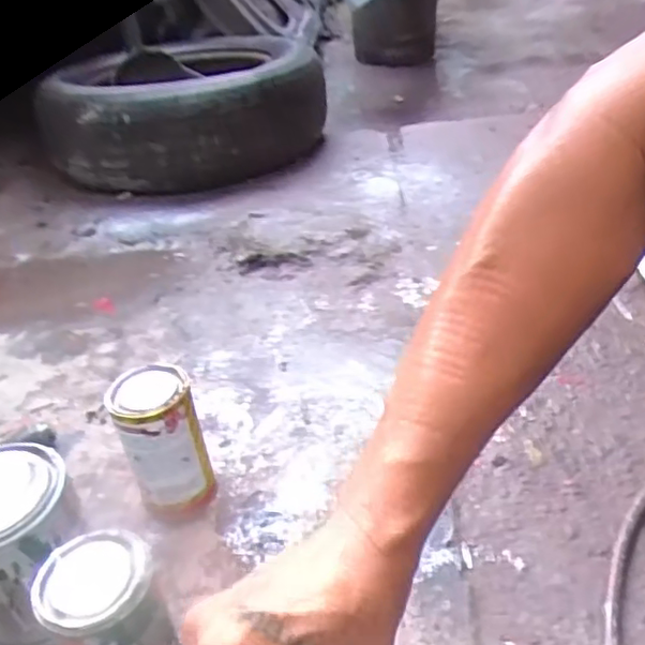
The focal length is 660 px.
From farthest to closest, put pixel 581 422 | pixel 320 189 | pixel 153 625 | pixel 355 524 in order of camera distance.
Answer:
pixel 320 189 > pixel 581 422 > pixel 153 625 > pixel 355 524

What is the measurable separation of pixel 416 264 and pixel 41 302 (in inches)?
23.39

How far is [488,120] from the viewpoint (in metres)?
1.347

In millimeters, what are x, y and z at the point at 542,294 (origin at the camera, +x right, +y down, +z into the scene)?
(101, -13, 303)

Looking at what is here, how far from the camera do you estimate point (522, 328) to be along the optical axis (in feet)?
1.002

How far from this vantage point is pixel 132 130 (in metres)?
1.172

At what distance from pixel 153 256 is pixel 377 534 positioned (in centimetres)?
85.8

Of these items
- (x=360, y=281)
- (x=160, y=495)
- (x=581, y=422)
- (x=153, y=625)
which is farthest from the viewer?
(x=360, y=281)

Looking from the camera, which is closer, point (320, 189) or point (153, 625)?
point (153, 625)

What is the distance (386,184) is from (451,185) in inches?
4.49

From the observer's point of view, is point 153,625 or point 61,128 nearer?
point 153,625

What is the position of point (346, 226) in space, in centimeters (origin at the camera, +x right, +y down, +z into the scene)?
(3.7, -14.5, 99.6)

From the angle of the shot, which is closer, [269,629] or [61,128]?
[269,629]

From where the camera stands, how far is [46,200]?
1.283 metres

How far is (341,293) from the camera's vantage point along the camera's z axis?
88.8 centimetres

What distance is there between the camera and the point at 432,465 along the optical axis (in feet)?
0.982

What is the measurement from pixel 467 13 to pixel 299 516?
7.881 feet

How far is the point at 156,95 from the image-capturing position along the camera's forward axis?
1.153 meters

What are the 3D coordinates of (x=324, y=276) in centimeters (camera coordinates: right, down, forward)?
(0.2, -6.4, 91.9)

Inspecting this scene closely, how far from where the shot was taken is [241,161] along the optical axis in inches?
48.61

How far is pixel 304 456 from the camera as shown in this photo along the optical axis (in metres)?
0.664

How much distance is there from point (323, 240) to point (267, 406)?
32.8cm

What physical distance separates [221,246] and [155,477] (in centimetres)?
51.4
